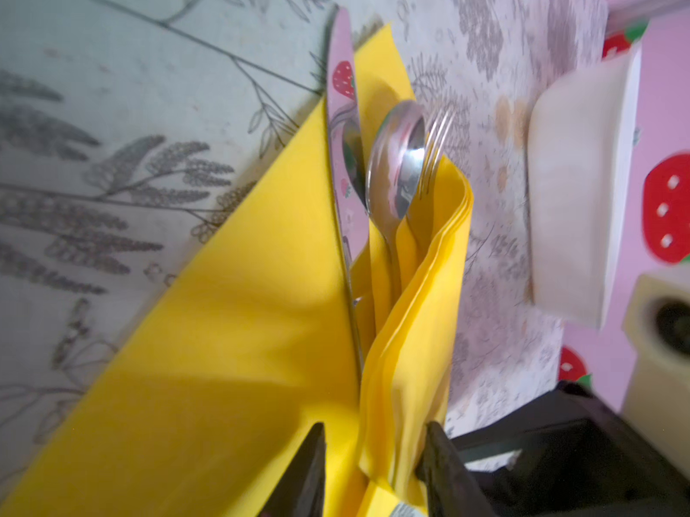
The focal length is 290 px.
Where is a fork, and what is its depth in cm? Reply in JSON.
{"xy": [419, 215], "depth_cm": 12.9}
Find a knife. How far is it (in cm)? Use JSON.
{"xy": [341, 91], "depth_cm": 9.9}
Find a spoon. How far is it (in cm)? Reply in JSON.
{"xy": [396, 159], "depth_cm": 11.0}
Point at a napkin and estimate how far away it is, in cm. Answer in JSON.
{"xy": [180, 438], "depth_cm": 7.5}
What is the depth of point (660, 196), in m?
0.50
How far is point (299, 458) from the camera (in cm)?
7.6
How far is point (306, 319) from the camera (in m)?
0.10
